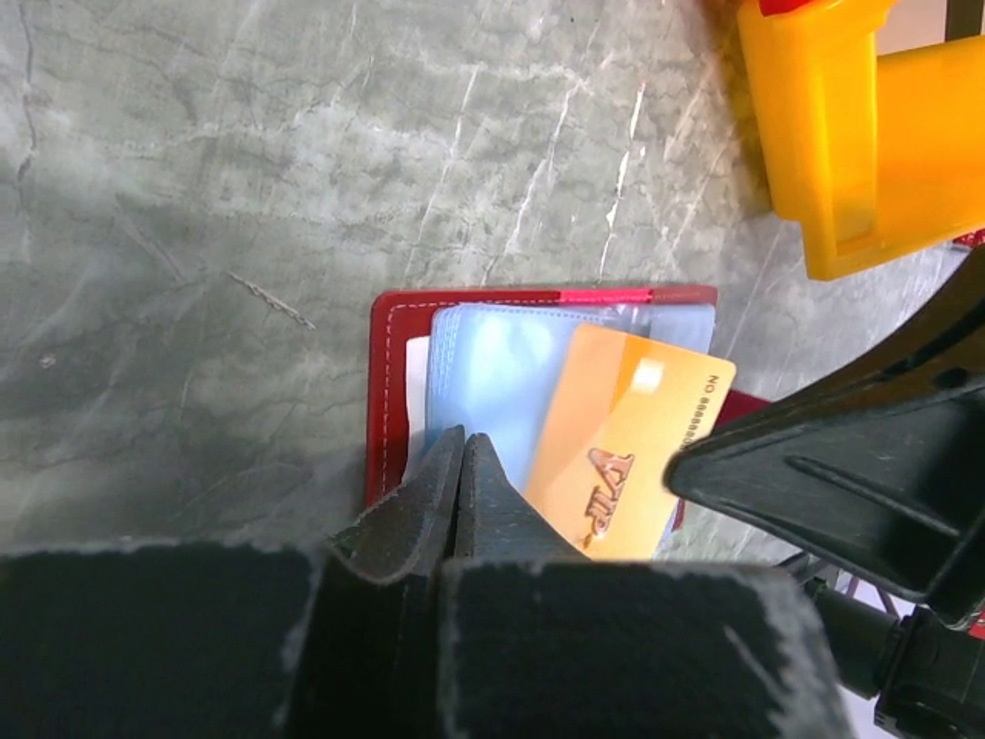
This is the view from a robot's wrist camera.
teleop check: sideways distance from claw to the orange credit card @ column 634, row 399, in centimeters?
4.9cm to the right
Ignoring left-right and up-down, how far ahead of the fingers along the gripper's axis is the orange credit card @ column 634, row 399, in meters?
0.028m
